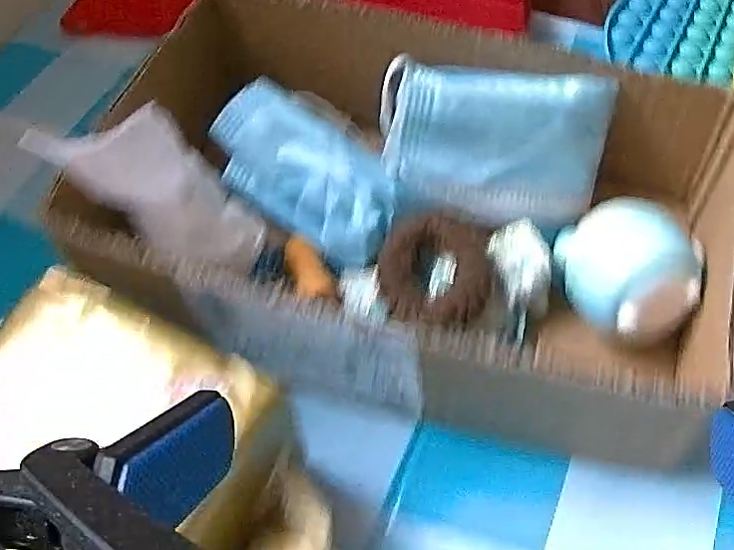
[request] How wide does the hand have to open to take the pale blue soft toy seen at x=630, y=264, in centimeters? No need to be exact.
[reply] Somewhere near 5 centimeters.
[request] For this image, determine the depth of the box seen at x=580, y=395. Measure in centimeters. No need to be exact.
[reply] Roughly 21 centimeters from the viewpoint.
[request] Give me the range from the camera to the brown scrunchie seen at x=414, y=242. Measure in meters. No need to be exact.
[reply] The brown scrunchie seen at x=414, y=242 sits about 0.26 meters away.
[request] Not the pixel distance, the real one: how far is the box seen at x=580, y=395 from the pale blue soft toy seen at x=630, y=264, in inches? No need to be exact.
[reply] Estimated: 2 inches.
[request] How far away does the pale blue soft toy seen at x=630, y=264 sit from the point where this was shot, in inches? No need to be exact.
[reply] 9 inches or so.
